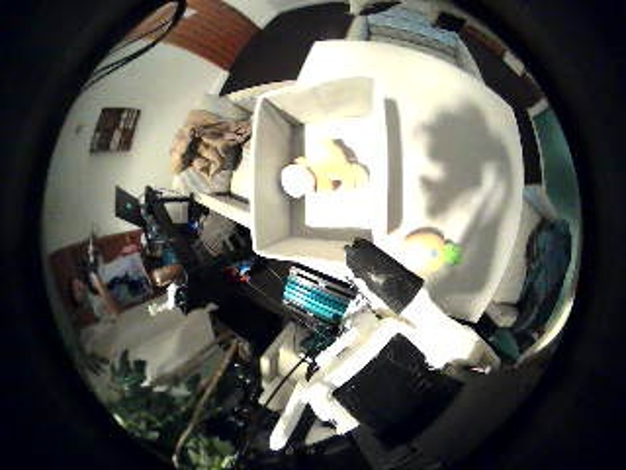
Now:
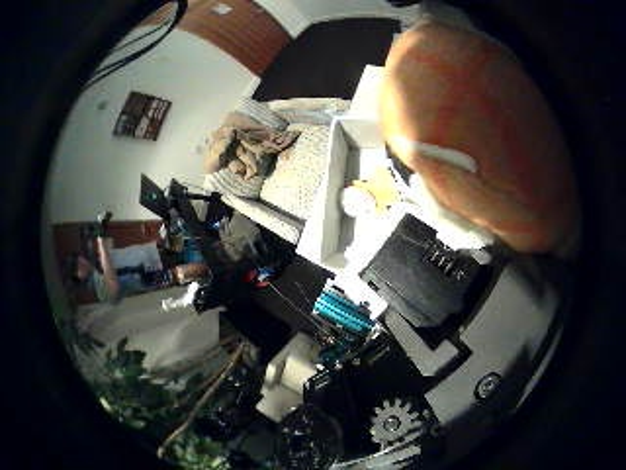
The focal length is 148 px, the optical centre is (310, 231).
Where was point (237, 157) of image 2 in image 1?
[199, 155]
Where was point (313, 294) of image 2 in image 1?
hidden
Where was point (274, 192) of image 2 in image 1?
[242, 184]
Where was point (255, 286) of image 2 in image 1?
[238, 281]
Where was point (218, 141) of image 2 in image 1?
[179, 142]
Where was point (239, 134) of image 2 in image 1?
[198, 130]
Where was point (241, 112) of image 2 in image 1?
[201, 109]
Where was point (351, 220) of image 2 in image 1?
[300, 201]
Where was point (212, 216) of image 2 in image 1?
[190, 217]
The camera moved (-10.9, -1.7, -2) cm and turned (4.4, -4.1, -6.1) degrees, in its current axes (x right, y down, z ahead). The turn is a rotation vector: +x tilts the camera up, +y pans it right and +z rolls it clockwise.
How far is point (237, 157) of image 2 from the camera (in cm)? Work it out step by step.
In image 1: (199, 155)
Lens distortion: too large to triangulate
Depth ≈ 76.4 cm
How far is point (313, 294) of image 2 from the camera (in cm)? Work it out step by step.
In image 1: hidden, so can't triangulate
Depth ≈ 127.3 cm
